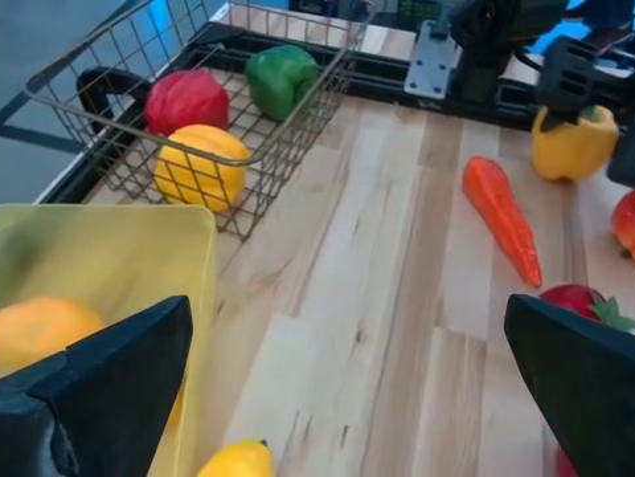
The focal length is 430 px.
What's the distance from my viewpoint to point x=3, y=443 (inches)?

About 2.0in.

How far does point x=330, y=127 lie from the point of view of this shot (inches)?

About 20.3in.

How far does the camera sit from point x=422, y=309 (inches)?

About 14.6in.

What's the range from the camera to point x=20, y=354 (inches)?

About 11.2in.

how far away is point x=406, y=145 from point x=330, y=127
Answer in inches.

About 3.7in.

